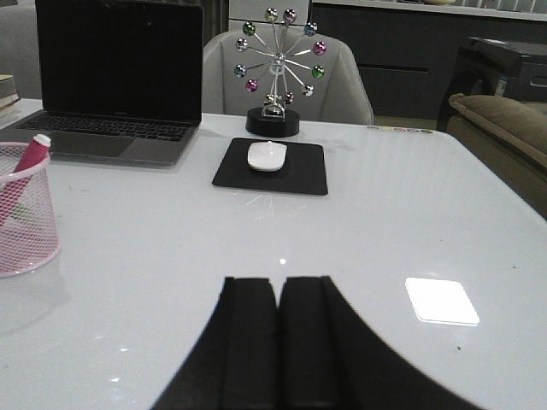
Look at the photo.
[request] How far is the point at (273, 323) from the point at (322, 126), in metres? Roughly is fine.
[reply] approx. 0.80 metres
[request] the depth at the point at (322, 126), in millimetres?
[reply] approx. 865 millimetres
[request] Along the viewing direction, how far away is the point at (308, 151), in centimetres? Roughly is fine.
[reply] approx. 72 centimetres
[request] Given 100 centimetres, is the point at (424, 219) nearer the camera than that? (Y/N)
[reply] Y
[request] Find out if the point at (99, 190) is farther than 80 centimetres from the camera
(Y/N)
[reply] N
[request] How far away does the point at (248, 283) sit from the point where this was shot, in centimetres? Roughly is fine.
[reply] approx. 11 centimetres
